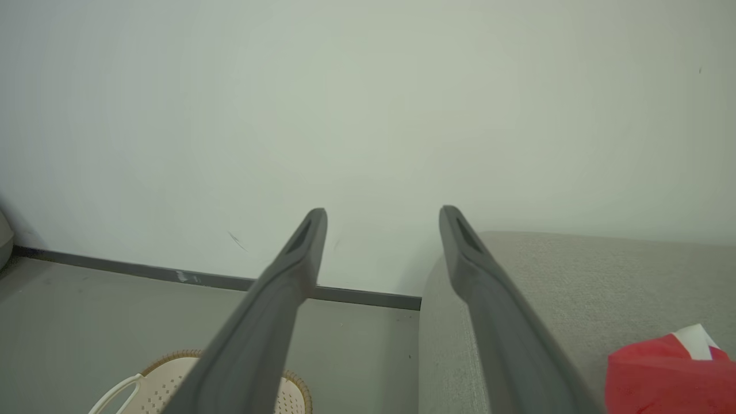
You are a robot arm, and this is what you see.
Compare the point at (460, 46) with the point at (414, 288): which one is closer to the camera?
The point at (460, 46).
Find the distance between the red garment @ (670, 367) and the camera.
Approximately 6.4 in.
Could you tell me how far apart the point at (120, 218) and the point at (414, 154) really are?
Approximately 31.0 in.
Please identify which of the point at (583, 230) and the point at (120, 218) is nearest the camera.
The point at (583, 230).
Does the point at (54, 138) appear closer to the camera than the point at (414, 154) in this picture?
No.
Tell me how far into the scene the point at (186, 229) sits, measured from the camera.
Approximately 28.2 in.
